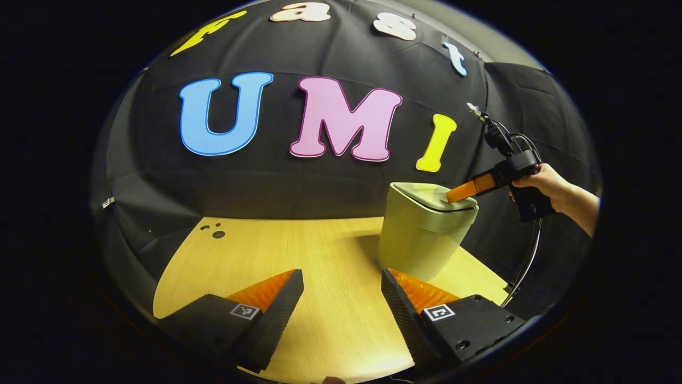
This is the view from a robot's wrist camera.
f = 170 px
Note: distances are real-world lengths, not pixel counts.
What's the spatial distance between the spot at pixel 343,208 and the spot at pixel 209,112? roughly 62.8cm
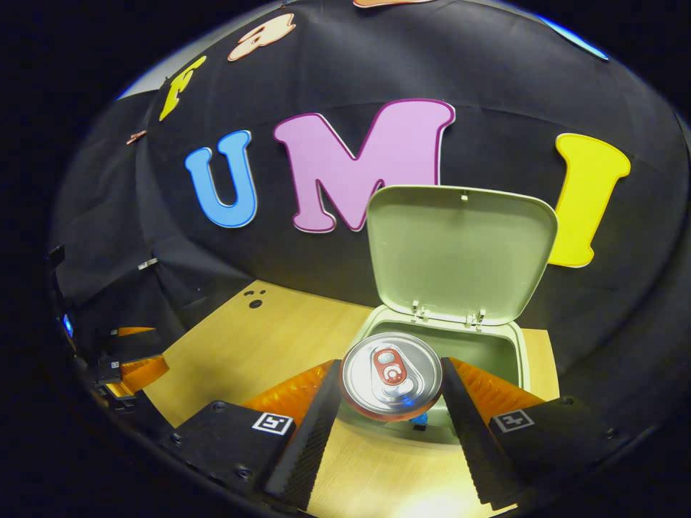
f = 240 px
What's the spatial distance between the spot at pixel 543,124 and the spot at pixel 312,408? roughly 44.0cm
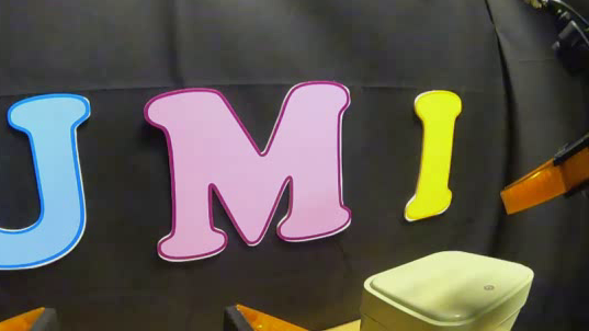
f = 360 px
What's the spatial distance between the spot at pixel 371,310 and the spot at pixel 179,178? roughly 35.5cm
